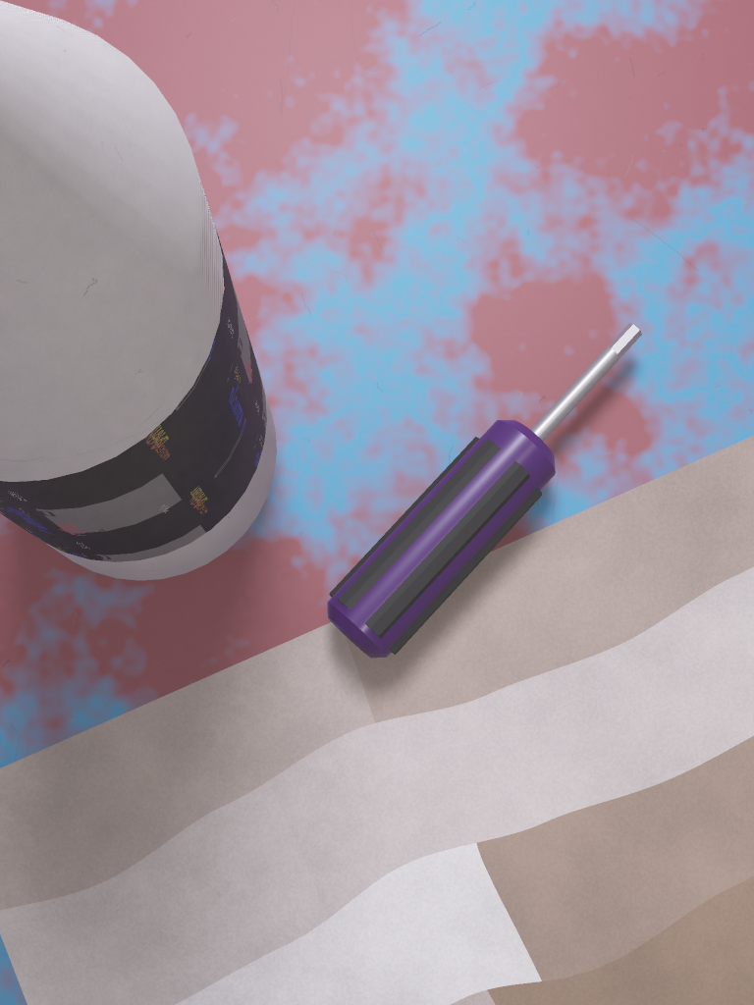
Out of the surface at (87, 49) and the surface at (622, 539), the one further from the camera is the surface at (622, 539).
By my estimate, the surface at (423, 526) is 40.6 cm from the camera.
The screwdriver at (456, 523) has a depth from the camera of 40.6 cm.
Of the surface at (437, 551) and the surface at (23, 119), the one with the larger depth is the surface at (437, 551).
The distance from the camera to the surface at (261, 75) comes out to 45.3 cm.
Measured point to point, the screwdriver at (456, 523) and the surface at (23, 119) are 21.9 cm apart.
Seen from the camera, the surface at (278, 448) lies at a depth of 43.3 cm.
The 3D distance between the surface at (437, 551) and the surface at (261, 75) comes to 15.9 cm.
